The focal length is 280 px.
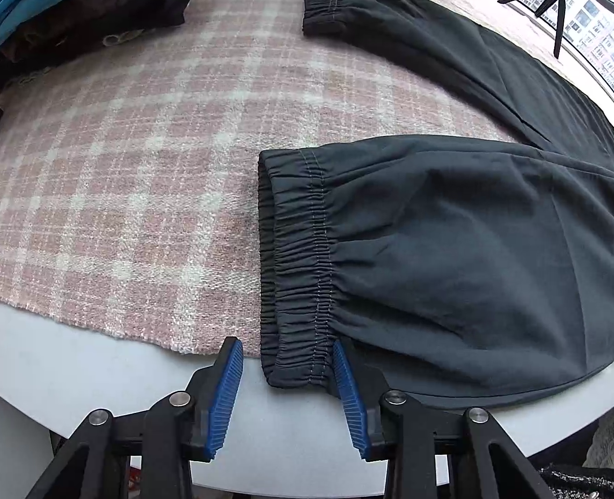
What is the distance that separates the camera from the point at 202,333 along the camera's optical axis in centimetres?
12.5

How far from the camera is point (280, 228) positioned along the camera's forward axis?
0.429 feet

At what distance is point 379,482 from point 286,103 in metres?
0.237

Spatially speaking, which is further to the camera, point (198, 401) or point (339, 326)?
point (339, 326)

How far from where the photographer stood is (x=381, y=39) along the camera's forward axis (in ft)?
0.574

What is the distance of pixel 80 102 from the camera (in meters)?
0.154

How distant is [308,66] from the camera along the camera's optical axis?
17.4cm

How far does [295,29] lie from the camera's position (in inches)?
7.34

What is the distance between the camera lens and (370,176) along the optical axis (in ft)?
0.440

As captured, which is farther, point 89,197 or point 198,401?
point 89,197

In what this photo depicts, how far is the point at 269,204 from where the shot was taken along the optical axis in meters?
0.137

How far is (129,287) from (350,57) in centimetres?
22.0

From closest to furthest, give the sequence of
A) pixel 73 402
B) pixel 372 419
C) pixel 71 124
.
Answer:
pixel 372 419, pixel 73 402, pixel 71 124

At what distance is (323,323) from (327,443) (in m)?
0.067

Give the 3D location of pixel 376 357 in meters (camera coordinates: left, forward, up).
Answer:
(-0.035, 0.129, -0.052)

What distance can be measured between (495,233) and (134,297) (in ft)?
0.688

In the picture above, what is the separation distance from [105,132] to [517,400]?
331 millimetres

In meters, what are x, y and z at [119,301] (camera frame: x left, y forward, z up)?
(0.101, 0.127, -0.027)

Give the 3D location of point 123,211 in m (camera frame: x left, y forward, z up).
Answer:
(0.105, 0.138, 0.024)

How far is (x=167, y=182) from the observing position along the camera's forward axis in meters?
0.145

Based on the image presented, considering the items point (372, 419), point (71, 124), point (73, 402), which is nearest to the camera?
point (372, 419)

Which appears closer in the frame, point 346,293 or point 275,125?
point 346,293

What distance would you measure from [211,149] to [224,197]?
0.109ft
